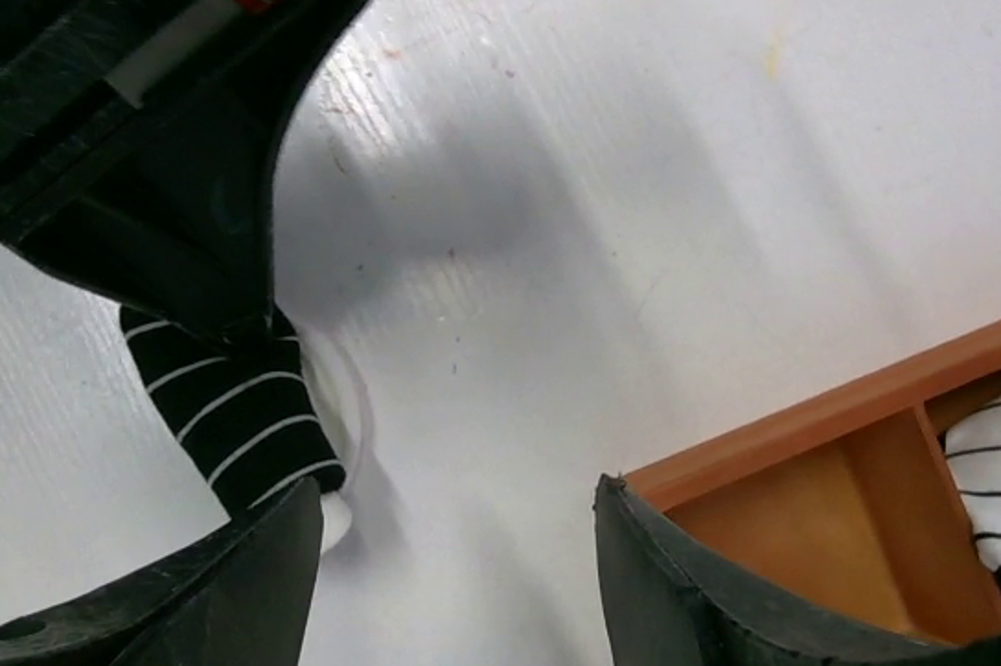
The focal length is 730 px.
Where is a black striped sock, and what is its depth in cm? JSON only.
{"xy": [238, 413], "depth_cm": 20.8}
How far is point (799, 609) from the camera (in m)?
0.083
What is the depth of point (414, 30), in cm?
25.2
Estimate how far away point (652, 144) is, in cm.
25.6
